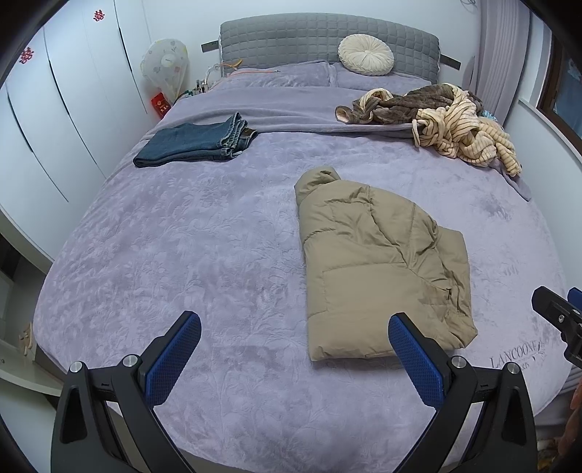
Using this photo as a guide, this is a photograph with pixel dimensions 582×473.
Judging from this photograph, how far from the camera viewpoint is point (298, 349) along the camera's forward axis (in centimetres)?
33.6

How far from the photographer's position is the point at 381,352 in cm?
24.4

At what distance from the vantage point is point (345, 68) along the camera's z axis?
110.4 centimetres

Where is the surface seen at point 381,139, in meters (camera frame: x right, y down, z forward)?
(0.323, -0.388, 0.691)

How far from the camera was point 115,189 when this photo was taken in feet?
1.91

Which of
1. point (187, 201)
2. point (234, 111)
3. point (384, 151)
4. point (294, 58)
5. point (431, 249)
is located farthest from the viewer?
point (294, 58)

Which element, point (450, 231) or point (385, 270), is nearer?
point (385, 270)

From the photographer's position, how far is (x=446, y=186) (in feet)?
1.76

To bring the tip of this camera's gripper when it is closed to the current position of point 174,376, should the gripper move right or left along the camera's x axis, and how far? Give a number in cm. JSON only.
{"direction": "left", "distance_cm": 5.1}

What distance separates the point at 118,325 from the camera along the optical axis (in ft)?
1.12

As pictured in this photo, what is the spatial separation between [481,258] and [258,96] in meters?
1.06

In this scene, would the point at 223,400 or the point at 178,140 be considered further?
the point at 178,140

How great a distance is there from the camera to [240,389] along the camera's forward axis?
288 mm

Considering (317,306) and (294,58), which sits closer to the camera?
(317,306)

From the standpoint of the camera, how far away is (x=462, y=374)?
0.06m

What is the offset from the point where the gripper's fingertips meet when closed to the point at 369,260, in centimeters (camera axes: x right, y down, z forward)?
(11.1, -1.7, 17.7)

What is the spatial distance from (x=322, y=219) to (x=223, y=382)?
30.5cm

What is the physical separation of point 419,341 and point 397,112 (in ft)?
2.47

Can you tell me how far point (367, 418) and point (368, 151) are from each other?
693mm

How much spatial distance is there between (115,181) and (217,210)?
50.4 centimetres

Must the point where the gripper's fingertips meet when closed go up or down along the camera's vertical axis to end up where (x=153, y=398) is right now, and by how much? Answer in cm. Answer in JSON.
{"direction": "down", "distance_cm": 2.1}

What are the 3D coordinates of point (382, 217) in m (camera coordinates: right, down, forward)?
(0.146, -0.050, 0.339)

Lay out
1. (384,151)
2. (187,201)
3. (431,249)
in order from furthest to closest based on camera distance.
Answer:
1. (384,151)
2. (187,201)
3. (431,249)

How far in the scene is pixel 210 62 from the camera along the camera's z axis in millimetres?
1361

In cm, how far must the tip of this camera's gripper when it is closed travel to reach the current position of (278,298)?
26.2

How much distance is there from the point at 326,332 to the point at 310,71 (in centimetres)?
149.4

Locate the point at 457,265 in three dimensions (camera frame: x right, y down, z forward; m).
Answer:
(0.289, 0.030, 0.313)
